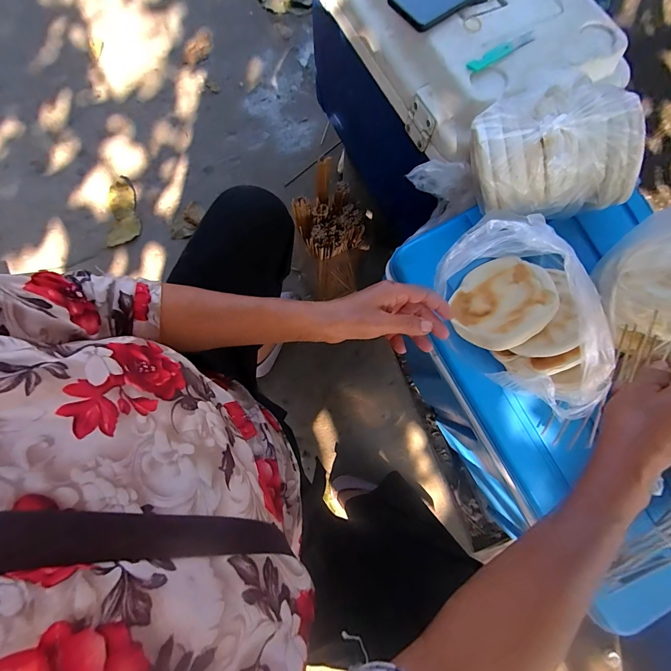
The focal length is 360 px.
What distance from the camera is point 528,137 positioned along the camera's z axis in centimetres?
38.2

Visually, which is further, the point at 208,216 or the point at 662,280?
the point at 208,216

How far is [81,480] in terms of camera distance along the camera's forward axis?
17.9 centimetres

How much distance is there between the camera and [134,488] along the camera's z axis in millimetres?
200

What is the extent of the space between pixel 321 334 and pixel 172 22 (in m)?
1.480

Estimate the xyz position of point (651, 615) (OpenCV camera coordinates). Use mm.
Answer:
(393, 349, 442)

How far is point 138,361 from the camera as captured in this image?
0.255 metres

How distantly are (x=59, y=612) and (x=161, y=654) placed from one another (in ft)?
0.171

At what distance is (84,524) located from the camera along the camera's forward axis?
0.551ft

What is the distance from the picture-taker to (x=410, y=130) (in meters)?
0.534

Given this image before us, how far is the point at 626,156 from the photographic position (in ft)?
1.253

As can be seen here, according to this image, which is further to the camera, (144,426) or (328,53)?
(328,53)

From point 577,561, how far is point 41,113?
4.909 ft

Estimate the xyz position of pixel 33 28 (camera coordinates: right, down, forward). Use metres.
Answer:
(-0.982, -0.998, 1.157)

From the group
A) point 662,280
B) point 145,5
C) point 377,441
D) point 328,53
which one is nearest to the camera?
point 662,280

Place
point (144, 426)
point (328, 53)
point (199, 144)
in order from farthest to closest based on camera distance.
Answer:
1. point (199, 144)
2. point (328, 53)
3. point (144, 426)

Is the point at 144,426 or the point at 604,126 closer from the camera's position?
the point at 144,426

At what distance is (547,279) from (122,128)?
1.192 metres

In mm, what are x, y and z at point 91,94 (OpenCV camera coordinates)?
(-726, -717, 1056)

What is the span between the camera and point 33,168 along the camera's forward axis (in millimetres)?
1013

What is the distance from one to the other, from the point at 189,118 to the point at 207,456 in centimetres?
117.1

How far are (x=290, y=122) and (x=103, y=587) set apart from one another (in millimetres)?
1217

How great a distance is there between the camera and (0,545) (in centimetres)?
14.0
